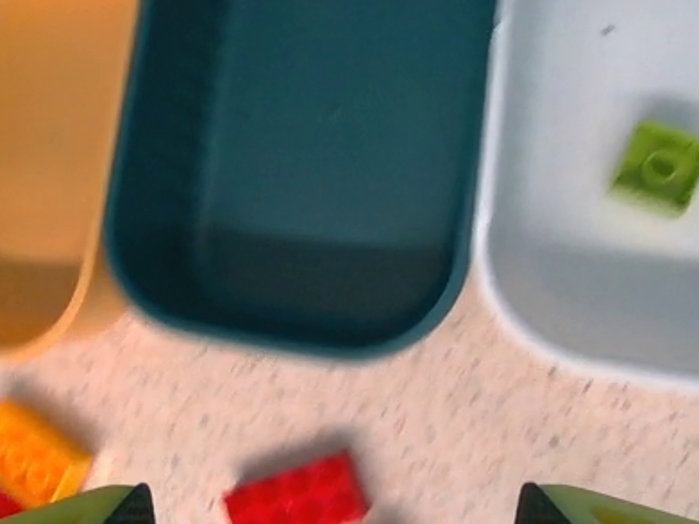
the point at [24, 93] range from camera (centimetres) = 40.6
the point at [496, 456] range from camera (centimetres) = 32.3
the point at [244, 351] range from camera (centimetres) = 35.8
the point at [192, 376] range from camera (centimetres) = 36.4
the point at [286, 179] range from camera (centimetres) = 36.0
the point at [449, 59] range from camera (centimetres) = 34.5
